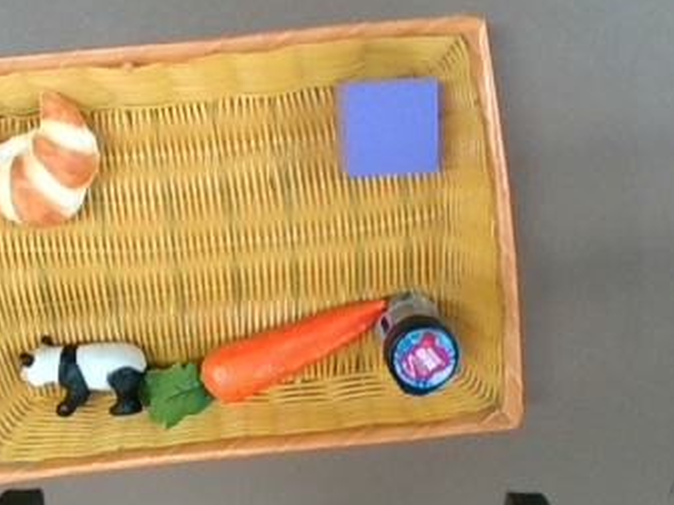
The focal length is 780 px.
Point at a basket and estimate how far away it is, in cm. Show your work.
Position in the image: (225, 227)
Endpoints: (179, 42), (222, 455)
Apparent size = sqrt((222 - 179)**2 + (455 - 42)**2) = 415 px
True size ~ 28.3 cm
Depth = focal length * true size / apparent size = 780 * 28.3 / 415 = 53.2 cm
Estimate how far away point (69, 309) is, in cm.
58.1
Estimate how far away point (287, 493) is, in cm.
62.2
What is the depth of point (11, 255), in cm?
57.1
